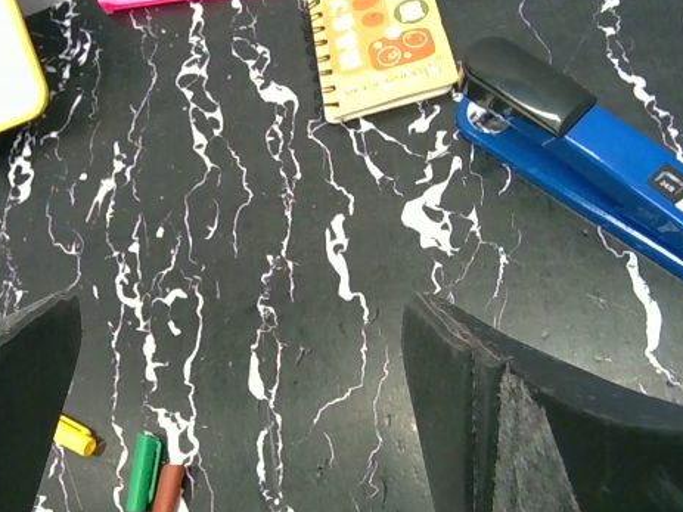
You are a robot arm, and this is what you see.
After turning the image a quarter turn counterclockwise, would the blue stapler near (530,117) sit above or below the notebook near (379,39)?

above

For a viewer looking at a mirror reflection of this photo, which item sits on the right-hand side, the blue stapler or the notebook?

the notebook

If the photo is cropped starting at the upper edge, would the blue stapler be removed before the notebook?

no

